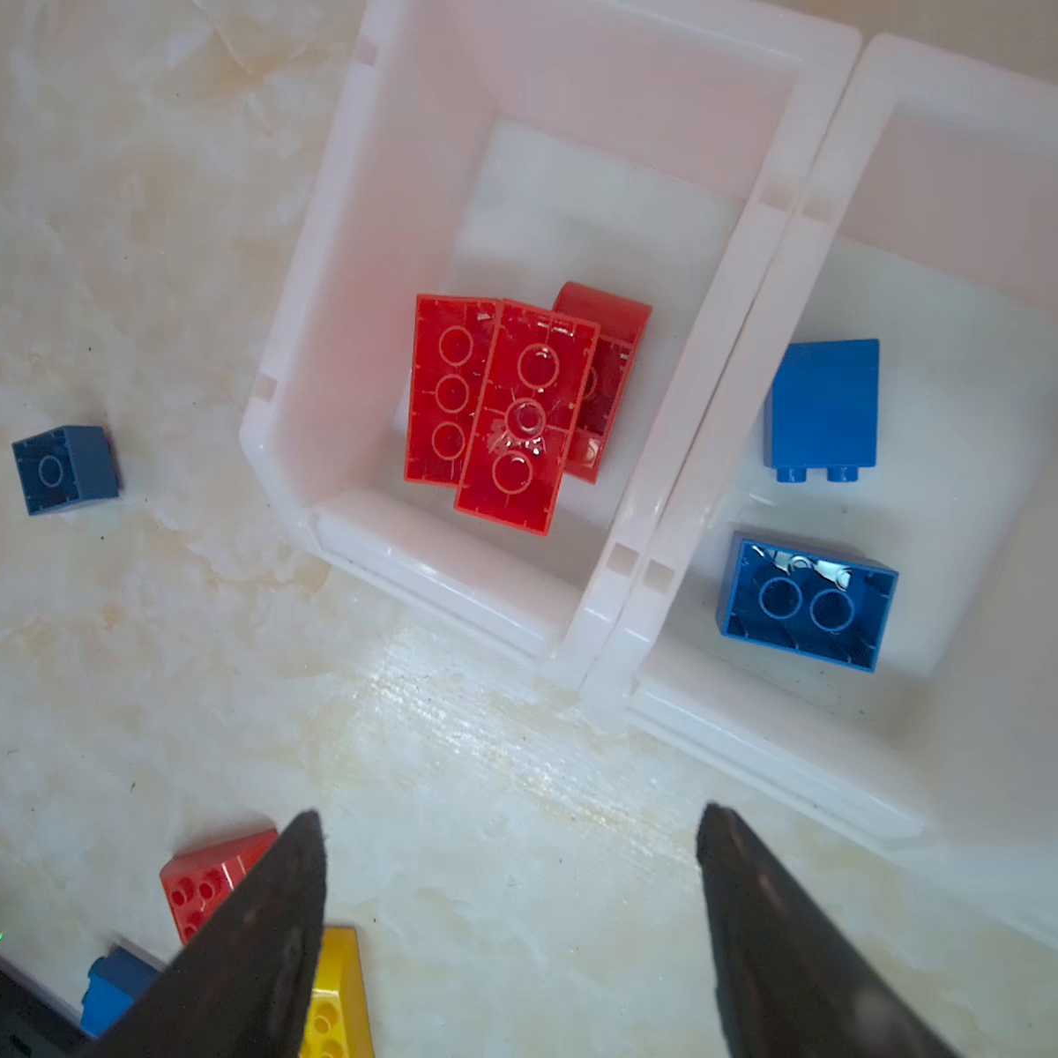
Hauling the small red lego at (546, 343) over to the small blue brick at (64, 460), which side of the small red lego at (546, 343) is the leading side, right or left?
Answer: left
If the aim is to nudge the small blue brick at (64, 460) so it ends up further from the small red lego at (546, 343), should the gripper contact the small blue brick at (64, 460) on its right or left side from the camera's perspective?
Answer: right
